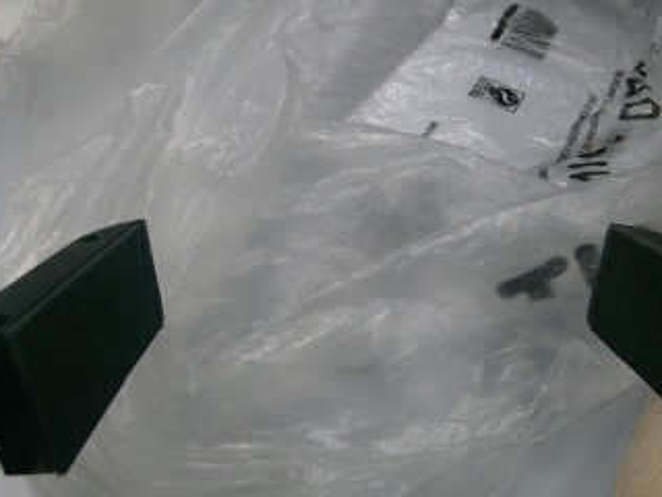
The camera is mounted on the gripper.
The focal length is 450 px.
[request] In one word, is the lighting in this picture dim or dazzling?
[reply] Dim
[request] Looking at this photo, would you say point (307, 222) is nearer to the camera than point (420, 425)? Yes or no?
[reply] no
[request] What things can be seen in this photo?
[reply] Crinkled translucent plastic with black print, and two dark gripper fingers
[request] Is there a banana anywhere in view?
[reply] No, there is no banana in view.
[request] Determine the distance from point (619, 19) to the plastic bag at pixel (369, 270).
[reply] 191 mm
[request] Estimate the camera's range to point (536, 59).
[reply] 206 mm
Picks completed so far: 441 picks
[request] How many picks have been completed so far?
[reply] 441 picks
[request] nearer the camera? the plastic bag at pixel (369, 270) or point (352, 473)
[reply] point (352, 473)
